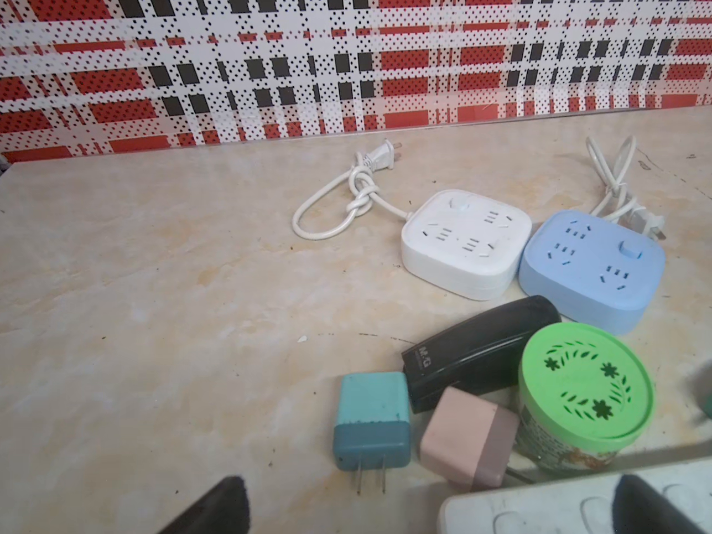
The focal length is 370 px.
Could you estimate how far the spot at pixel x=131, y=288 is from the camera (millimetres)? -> Around 346 millimetres.
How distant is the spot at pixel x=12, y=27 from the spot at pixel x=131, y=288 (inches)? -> Around 13.1 inches.
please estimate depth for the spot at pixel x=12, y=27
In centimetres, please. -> Around 48.3 centimetres.
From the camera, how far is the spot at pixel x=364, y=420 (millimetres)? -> Around 203 millimetres.
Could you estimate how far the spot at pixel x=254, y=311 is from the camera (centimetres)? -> Around 31.0 centimetres.
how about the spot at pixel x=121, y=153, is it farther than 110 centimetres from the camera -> No.
